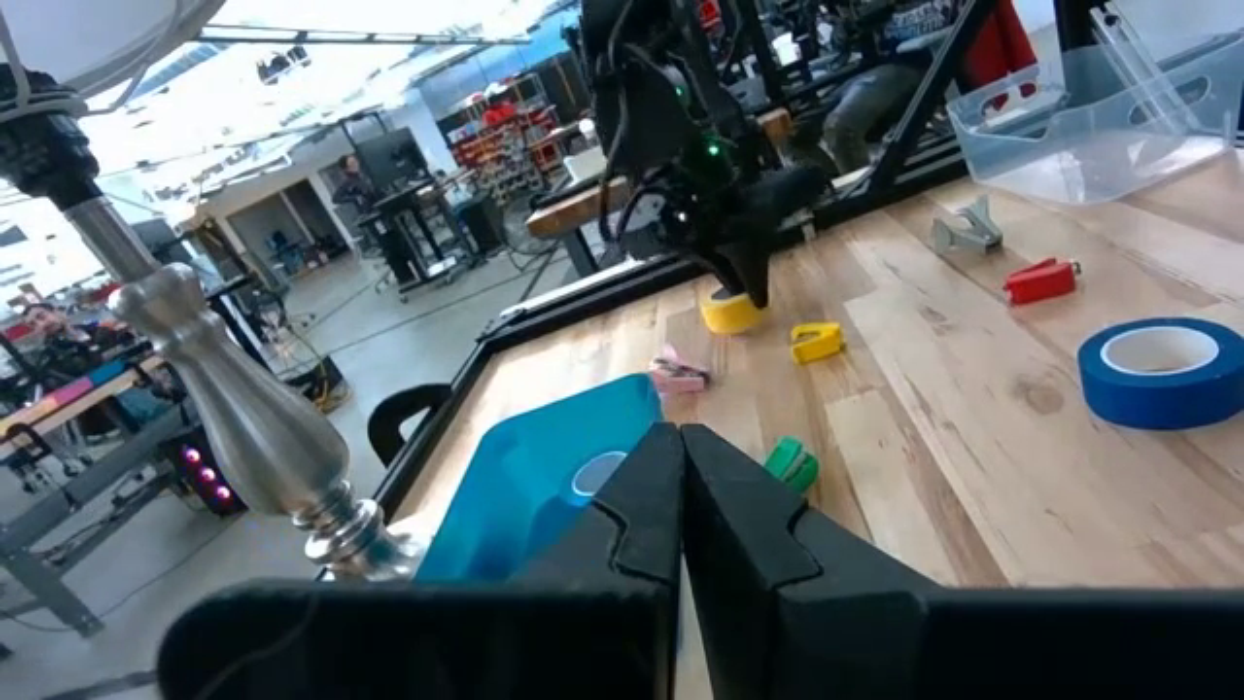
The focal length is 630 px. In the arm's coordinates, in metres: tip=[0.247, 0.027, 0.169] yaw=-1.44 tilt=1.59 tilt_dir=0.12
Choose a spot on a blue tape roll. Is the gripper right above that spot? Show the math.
Blue tape roll: pixel (1159, 362)
Going straight down, the gripper lands: below the image
Offset right in the image: about 0.210 m
Offset up in the image: about 0.190 m
Image right, in the arm's axes = (cos(yaw), sin(yaw)) = (cos(-1.44), sin(-1.44)) = (0.130, -0.991)
Image up, in the arm's axes = (-sin(yaw), cos(yaw)) = (0.991, 0.130)
Move = offset right * image right + offset up * image up = 0.210 * (0.130, -0.991) + 0.190 * (0.991, 0.130) = (0.216, -0.183) m
Goal = tip + move = (0.247, 0.027) + (0.216, -0.183) = (0.463, -0.156) m
Distance to move = sqrt(0.216^2 + (-0.183)^2) = 0.283 m
Lined up (within 0.02 m)? 0.283 >= 0.02, so no
